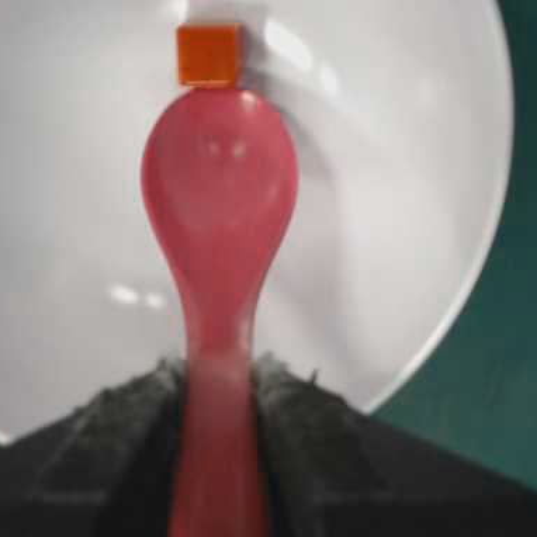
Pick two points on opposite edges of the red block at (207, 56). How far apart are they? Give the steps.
Physical size: about 1.7 cm
Opposite edges: (177, 56), (243, 56)
Apparent size = 243 - 177 = 66 px
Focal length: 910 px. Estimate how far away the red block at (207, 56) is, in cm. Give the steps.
Depth = focal length * physical size / apparent size = 910 * 1.7 / 66 = 23.4 cm
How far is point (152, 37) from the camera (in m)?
0.251
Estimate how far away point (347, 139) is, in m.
0.252
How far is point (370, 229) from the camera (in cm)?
24.5
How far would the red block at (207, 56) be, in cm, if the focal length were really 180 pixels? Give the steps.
Depth = focal length * physical size / apparent size = 180 * 1.7 / 66 = 4.6 cm
